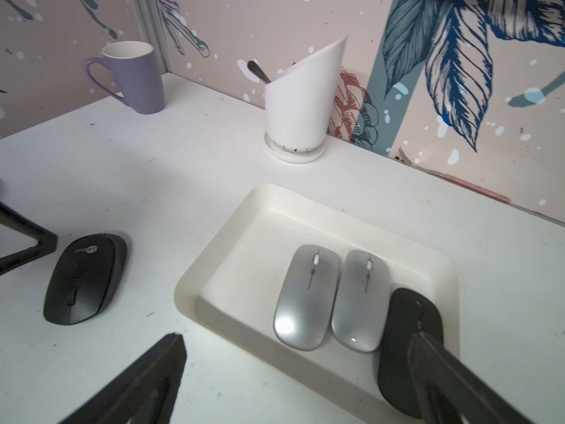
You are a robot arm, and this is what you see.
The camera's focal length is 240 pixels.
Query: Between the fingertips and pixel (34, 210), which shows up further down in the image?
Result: the fingertips
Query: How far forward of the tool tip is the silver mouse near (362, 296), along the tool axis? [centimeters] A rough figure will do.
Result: 13 cm
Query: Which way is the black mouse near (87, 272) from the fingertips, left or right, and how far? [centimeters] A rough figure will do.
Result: left: 21 cm
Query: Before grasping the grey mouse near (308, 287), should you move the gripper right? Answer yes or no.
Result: yes
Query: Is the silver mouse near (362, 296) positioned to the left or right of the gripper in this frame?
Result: right
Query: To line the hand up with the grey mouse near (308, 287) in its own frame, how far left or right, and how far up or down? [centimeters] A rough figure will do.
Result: right: 2 cm, down: 11 cm
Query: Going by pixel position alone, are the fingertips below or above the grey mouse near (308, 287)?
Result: below
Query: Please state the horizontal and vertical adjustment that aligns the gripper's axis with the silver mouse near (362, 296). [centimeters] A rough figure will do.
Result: right: 7 cm, down: 11 cm
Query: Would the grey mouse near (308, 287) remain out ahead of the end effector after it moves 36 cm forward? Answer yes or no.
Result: no
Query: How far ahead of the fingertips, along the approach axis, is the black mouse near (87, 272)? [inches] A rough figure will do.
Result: 5 in
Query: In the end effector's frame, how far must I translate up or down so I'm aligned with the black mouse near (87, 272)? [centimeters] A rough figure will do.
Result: down: 8 cm
